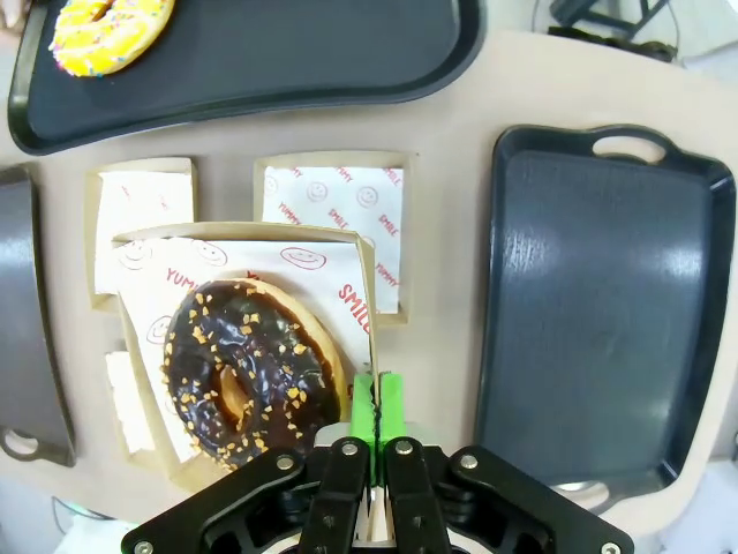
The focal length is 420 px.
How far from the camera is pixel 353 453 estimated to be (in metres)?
0.104

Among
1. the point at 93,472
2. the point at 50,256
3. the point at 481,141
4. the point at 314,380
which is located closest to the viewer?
the point at 314,380

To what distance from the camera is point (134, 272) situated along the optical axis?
168 mm

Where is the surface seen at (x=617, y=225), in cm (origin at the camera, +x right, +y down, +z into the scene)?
(23.8, -5.8, 35.2)

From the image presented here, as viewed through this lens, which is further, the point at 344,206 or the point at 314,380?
the point at 344,206

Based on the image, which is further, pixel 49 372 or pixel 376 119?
pixel 49 372

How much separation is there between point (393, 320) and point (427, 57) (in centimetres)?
23.3

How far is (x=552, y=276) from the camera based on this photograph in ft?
1.191

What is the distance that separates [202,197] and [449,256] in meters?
0.236

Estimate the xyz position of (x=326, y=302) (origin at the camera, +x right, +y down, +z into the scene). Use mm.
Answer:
(-16, 6, 157)

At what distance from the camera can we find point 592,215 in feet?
1.152

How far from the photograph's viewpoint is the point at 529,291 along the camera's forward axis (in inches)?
14.41

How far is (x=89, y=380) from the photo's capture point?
415 mm

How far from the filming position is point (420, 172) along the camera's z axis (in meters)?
0.356

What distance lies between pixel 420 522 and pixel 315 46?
0.344 metres

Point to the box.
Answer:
(241, 232)

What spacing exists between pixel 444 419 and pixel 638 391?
0.723 ft

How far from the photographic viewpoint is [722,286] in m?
0.337
